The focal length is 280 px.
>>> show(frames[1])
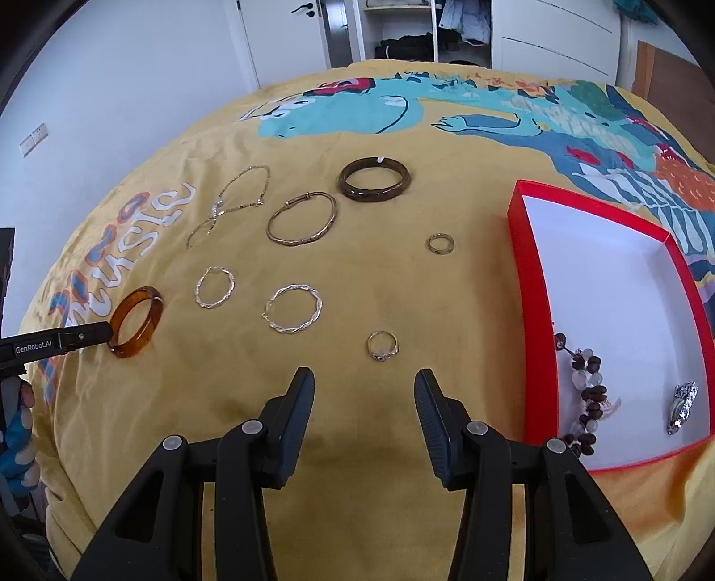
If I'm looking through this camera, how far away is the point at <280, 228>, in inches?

Approx. 9.3 in

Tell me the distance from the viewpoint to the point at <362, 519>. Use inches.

Approx. 4.1 in

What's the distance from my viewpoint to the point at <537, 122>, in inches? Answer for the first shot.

Approx. 13.6 in

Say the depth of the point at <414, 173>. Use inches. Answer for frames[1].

Approx. 10.4 in

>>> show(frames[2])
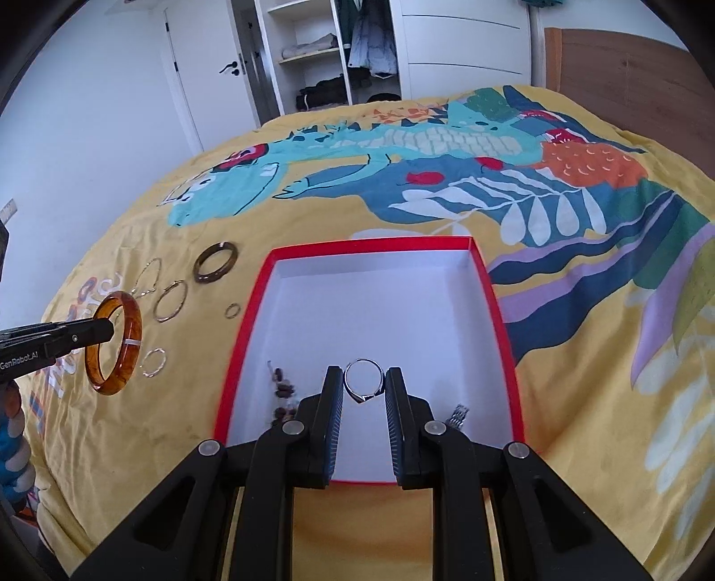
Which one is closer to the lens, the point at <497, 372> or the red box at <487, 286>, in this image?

The point at <497, 372>

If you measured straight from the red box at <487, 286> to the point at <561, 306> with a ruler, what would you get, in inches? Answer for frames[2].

Approx. 3.5 in

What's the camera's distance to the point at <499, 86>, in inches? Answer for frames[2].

Approx. 25.8 in

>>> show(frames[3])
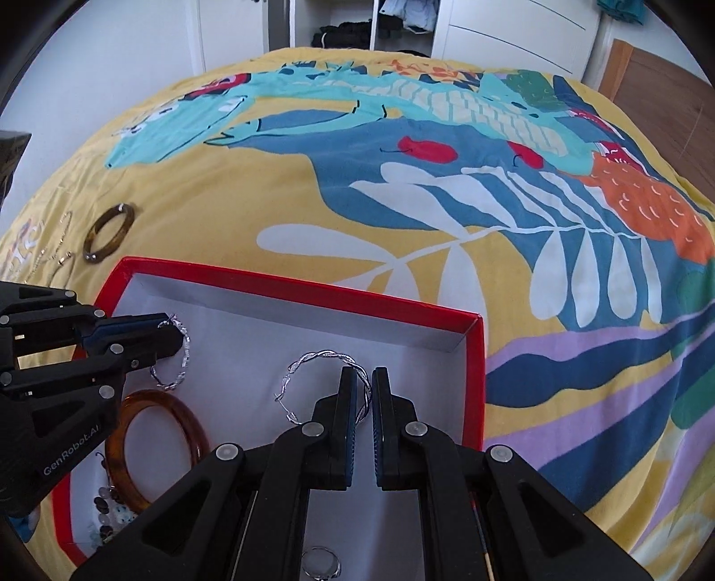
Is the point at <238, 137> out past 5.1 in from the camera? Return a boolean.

True

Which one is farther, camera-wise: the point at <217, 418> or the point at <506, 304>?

The point at <506, 304>

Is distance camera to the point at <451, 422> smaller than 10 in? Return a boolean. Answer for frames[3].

True

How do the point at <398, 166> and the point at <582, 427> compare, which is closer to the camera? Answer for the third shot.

The point at <582, 427>

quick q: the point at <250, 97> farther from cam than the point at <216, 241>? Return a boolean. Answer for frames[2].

True

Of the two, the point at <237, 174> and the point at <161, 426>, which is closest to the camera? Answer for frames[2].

The point at <161, 426>

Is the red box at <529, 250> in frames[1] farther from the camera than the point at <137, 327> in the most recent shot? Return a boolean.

True

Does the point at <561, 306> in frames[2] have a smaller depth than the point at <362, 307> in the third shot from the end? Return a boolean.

False

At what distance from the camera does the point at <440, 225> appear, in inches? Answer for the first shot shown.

Approx. 8.5 in

